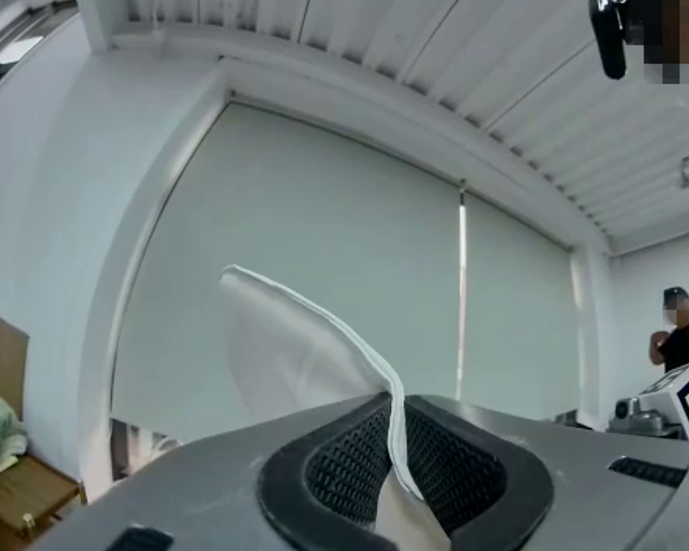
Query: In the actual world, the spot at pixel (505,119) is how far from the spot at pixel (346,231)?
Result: around 141 cm
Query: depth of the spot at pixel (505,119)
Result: around 125 cm
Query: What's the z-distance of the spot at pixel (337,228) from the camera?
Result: around 122 cm
